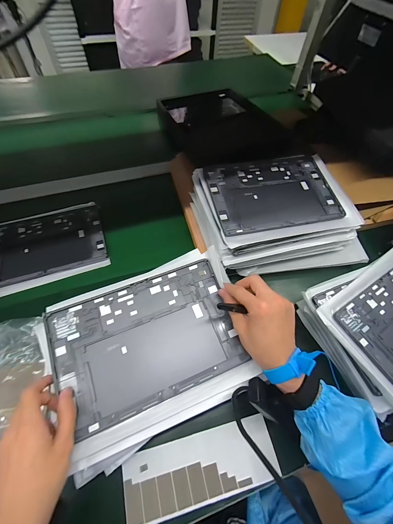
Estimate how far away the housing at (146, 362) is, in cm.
34.5
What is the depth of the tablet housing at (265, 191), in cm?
49.5
